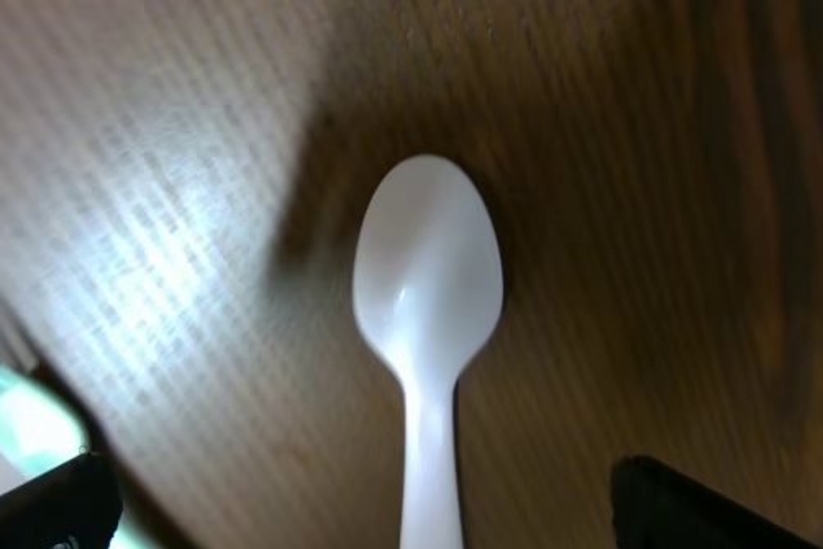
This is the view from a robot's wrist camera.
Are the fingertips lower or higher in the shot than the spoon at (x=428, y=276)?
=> lower
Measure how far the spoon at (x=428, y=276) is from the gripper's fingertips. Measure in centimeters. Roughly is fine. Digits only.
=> 5
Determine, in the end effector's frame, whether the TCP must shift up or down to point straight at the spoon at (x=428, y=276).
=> up
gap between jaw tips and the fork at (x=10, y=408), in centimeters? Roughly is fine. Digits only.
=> 11
